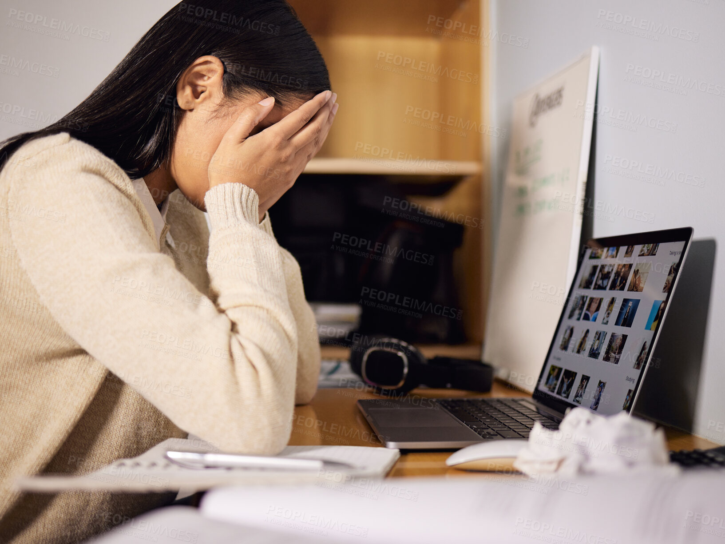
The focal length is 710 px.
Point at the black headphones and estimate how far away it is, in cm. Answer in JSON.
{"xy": [414, 367], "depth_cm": 81.3}
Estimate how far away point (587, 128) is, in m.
0.78
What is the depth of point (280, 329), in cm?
55.2
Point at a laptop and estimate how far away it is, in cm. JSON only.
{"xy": [572, 358], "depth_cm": 68.6}
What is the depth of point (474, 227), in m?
1.15
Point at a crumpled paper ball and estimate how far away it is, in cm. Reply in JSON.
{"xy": [593, 445], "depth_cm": 44.2}
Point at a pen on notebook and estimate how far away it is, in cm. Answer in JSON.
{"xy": [251, 461], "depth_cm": 47.9}
